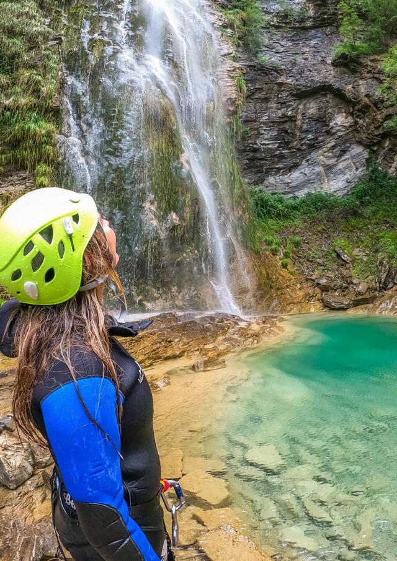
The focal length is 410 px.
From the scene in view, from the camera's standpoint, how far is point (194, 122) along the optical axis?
37.3 feet

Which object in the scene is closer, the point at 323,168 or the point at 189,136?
the point at 189,136

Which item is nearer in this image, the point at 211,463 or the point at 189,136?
the point at 211,463

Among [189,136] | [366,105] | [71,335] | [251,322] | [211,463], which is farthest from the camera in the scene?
[366,105]

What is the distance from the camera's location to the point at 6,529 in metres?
2.33

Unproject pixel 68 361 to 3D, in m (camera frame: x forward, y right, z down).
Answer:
(1.02, -0.33, 0.20)

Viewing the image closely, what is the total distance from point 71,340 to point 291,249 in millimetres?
12920

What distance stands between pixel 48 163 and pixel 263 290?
6.25 m

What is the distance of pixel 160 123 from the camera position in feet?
33.3

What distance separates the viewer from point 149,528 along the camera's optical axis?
118cm

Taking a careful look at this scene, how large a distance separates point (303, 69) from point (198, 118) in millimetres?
6118

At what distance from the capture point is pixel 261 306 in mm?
10711

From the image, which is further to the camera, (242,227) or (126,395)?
(242,227)

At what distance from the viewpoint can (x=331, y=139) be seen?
15062mm

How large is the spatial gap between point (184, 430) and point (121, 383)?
9.78 ft

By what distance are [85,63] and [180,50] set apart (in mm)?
3128

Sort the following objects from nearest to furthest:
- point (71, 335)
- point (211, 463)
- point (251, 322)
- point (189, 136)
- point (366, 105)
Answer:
point (71, 335), point (211, 463), point (251, 322), point (189, 136), point (366, 105)

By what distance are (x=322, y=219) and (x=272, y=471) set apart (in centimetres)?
1269

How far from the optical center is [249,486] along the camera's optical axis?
291 centimetres

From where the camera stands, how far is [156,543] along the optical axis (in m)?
1.19

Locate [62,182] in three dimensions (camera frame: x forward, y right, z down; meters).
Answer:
(9.30, -3.12, -2.24)

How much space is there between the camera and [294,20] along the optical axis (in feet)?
51.8

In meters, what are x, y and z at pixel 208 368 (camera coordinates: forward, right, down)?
(5.76, 0.15, 1.25)
